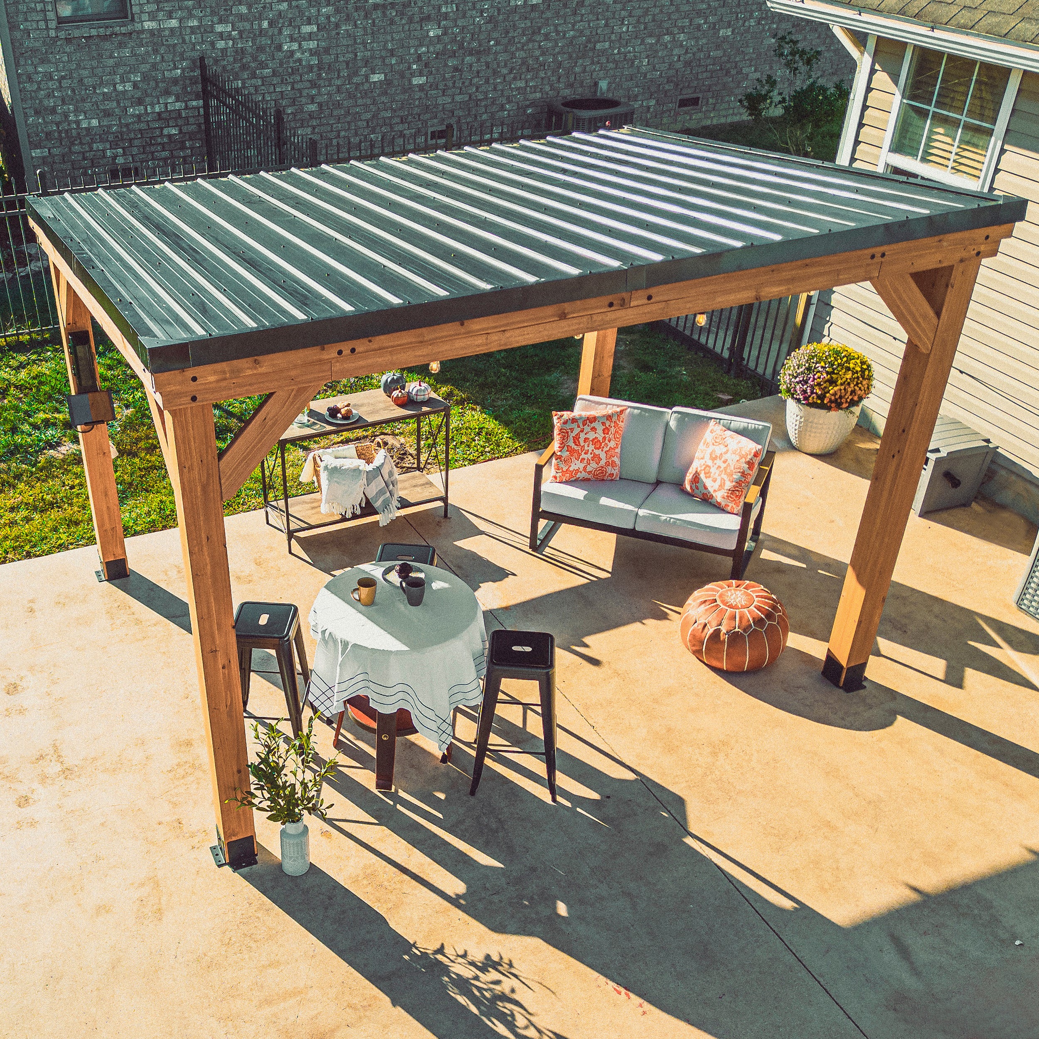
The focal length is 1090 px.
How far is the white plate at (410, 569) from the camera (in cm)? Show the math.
Edge pixels: (381, 578), (424, 574)
True size ≈ 26.9 cm
Apparent size = √((424 - 381)² + (578 - 574)²) = 43 px
Depth = focal length · true size / apparent size = 1090 · 26.9 / 43 = 681.9 cm
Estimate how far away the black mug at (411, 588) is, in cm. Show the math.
Edge pixels: (413, 574), (413, 606)
True size ≈ 19.0 cm
Apparent size = 606 - 574 = 32 px
Depth = focal length · true size / apparent size = 1090 · 19.0 / 32 = 647.2 cm
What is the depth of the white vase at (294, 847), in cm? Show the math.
Edge pixels: (293, 822), (296, 876)
True size ≈ 28.2 cm
Apparent size = √((296 - 293)² + (876 - 822)²) = 54 px
Depth = focal length · true size / apparent size = 1090 · 28.2 / 54 = 569.2 cm
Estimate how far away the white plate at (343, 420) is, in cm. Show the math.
Edge pixels: (325, 412), (359, 418)
True size ≈ 26.3 cm
Apparent size = √((359 - 325)² + (418 - 412)²) = 35 px
Depth = focal length · true size / apparent size = 1090 · 26.3 / 35 = 819.1 cm
